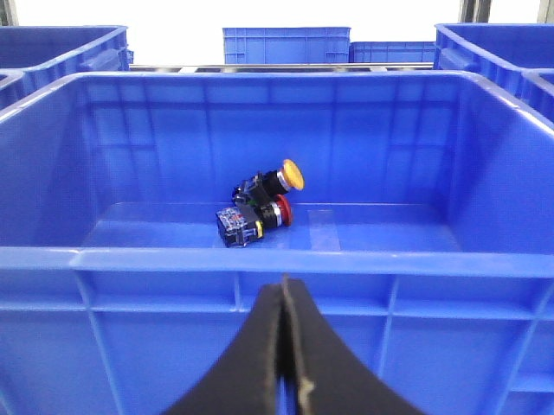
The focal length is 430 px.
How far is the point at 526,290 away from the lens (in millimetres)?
186

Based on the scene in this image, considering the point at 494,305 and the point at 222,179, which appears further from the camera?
the point at 222,179

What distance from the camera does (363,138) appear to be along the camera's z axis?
475 mm

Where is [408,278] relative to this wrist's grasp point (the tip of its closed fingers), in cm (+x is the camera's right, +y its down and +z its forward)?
(5.4, 0.3, 6.7)

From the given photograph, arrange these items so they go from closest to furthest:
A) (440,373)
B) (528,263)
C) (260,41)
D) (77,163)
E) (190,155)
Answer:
(528,263)
(440,373)
(77,163)
(190,155)
(260,41)

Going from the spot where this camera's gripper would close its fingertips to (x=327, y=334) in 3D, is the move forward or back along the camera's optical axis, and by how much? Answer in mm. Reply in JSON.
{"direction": "back", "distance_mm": 31}

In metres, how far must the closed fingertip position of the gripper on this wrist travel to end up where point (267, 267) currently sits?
0.062

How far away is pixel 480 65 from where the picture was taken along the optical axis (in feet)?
1.747

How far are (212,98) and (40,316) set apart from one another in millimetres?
305

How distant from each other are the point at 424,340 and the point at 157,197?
1.277ft

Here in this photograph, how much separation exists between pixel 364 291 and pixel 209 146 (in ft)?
1.094

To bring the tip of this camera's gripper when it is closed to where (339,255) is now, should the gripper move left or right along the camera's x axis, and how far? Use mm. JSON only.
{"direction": "right", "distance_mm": 25}

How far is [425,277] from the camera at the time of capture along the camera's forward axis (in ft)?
0.602

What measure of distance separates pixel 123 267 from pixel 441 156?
40.1cm

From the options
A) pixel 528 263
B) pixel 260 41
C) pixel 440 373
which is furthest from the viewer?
pixel 260 41

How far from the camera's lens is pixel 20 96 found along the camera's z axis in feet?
1.459

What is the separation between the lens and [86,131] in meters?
0.465

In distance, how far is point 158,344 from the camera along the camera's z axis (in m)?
0.213

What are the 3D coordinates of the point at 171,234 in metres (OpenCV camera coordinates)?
(-0.114, 0.041, 0.475)

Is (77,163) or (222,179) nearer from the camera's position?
(77,163)

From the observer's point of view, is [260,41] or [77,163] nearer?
[77,163]

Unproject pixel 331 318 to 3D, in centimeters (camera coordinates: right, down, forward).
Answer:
(2.6, 5.6, 19.8)

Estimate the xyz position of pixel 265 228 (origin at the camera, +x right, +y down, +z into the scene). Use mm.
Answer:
(-10, 34, 466)

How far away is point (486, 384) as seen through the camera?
22.1 centimetres

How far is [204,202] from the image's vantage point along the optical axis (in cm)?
52.4

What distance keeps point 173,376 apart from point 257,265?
9.3 cm

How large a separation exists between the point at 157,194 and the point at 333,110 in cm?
23.5
